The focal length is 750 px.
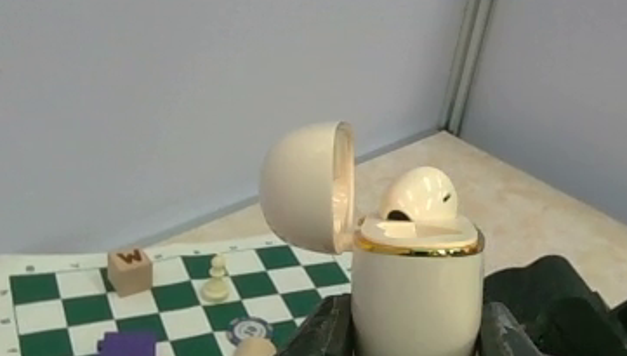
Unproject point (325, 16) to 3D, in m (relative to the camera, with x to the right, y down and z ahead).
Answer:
(0.017, -0.178, 0.849)

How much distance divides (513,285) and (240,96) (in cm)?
50.5

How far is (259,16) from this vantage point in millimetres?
778

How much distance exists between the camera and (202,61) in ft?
2.46

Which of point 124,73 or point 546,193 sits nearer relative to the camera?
point 124,73

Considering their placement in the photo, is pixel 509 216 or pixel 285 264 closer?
pixel 285 264

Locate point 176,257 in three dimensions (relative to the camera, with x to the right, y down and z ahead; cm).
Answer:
(-12.9, 7.8, 74.2)

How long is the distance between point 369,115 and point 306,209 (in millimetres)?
877

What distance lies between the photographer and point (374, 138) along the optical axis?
102.5 cm

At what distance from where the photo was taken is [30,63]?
0.63 metres

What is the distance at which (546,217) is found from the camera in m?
0.91

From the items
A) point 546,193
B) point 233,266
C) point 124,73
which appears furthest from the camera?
point 546,193

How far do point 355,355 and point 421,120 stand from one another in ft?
3.22

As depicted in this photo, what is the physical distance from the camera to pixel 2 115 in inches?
24.81

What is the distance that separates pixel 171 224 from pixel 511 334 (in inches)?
27.85

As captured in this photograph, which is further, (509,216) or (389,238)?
(509,216)

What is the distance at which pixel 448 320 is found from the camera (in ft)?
0.39

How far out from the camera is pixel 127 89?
2.311 feet

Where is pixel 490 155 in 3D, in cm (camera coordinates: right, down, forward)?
(26.8, -3.4, 111.1)

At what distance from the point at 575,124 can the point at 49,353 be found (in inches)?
28.25

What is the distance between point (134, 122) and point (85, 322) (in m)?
0.19

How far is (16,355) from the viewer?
61.1cm

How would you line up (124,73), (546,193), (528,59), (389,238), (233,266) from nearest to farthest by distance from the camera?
(389,238) → (124,73) → (233,266) → (546,193) → (528,59)
